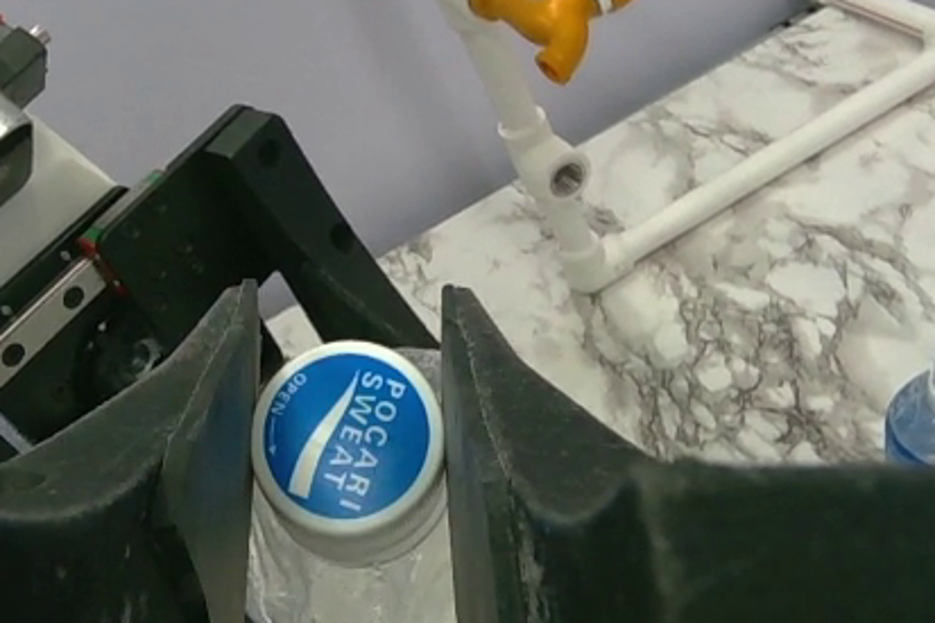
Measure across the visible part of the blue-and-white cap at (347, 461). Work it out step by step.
Real span: about 3.0 cm
Edge pixels: (344, 342), (351, 562)
Span in pixels = sqrt((351 - 344)^2 + (562 - 342)^2) = 220 px
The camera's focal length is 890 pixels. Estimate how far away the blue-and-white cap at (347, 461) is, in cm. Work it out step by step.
Distance from the camera = focal length * real span / span in pixels = 890 * 3.0 / 220 = 12.1 cm
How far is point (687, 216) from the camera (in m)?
0.697
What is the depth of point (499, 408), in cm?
9.2
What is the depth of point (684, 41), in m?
0.872
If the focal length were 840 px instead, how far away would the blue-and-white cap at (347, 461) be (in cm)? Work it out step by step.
Distance from the camera = focal length * real span / span in pixels = 840 * 3.0 / 220 = 11.5 cm
